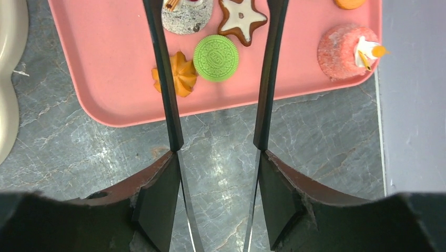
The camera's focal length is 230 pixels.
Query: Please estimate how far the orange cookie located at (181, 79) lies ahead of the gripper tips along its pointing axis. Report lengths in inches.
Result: 3.4 in
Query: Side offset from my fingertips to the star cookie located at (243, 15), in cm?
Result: right 2.2 cm
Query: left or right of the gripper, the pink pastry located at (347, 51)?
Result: right
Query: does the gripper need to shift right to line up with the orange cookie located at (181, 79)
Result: no
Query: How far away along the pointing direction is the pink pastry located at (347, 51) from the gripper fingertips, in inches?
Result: 4.4 in
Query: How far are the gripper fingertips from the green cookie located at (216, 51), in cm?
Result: 11.1 cm
